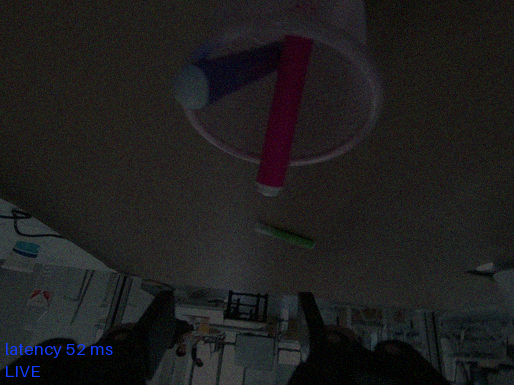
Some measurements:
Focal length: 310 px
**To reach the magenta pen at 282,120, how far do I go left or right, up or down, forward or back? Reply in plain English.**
In the tool frame, the magenta pen at 282,120 is offset from the fingertips by 2.3 cm to the right, 9.7 cm up and 0.3 cm forward.

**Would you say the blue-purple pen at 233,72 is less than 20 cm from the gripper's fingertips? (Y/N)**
Y

